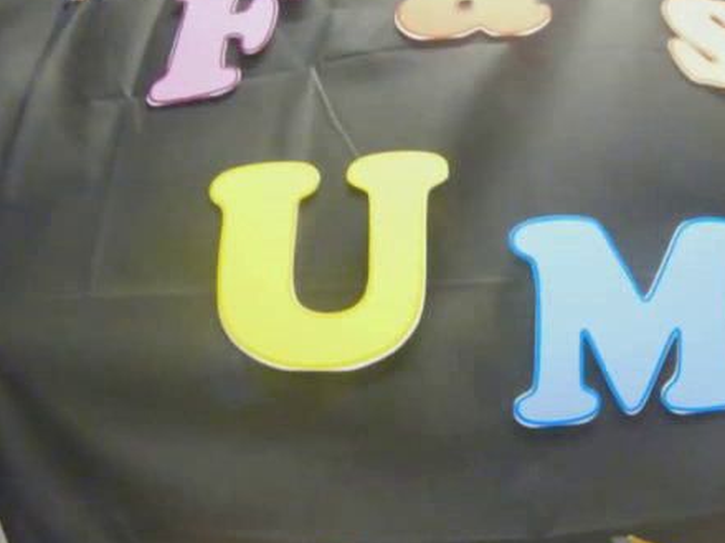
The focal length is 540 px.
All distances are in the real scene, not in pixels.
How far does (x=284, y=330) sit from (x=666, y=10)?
0.862m

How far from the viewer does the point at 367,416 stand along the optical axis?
2.260 ft

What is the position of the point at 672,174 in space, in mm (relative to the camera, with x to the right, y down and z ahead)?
(441, -172, 660)

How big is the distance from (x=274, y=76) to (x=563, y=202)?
0.524 meters

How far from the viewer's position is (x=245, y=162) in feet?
2.640

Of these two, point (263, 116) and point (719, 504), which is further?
point (263, 116)

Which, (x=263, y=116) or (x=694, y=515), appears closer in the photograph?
(x=694, y=515)

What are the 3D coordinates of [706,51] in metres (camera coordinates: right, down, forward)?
(0.541, -0.439, 0.674)

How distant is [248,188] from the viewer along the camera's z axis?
0.787m

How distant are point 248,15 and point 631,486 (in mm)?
1095

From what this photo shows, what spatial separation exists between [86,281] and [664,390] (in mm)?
906

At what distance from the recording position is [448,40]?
772 mm

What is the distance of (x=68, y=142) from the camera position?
867 millimetres

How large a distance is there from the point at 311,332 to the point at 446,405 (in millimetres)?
216

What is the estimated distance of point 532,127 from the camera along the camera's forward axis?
2.343 ft

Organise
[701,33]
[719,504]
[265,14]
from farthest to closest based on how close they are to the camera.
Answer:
[265,14], [701,33], [719,504]

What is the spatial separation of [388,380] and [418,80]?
51.0 centimetres

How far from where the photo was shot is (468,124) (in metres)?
0.738

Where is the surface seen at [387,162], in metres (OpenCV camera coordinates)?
(0.031, -0.179, 0.750)

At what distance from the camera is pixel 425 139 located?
0.750m

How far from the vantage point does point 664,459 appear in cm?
59.4

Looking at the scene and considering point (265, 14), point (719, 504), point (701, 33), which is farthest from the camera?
point (265, 14)
